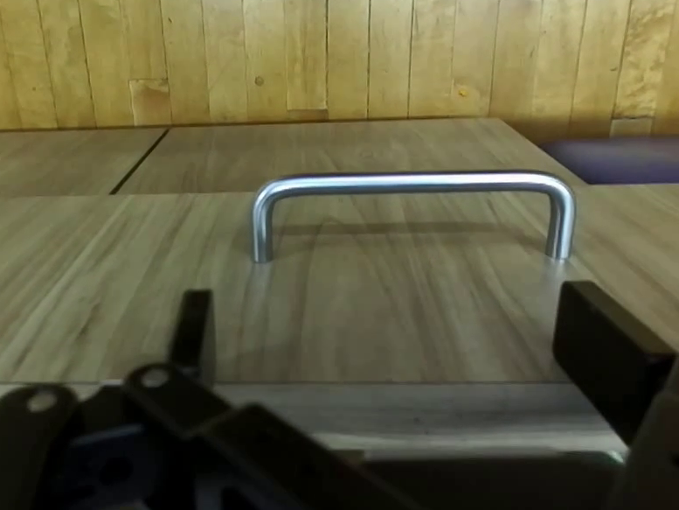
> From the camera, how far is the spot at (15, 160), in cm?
About 67.2 centimetres.
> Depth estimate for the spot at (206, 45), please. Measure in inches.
About 34.3 inches.
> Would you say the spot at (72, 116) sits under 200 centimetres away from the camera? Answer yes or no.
Yes.
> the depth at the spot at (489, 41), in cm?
About 89.2 centimetres.
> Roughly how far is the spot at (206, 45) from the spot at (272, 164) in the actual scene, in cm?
About 30.6 centimetres.
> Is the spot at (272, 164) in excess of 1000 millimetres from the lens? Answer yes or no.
No.
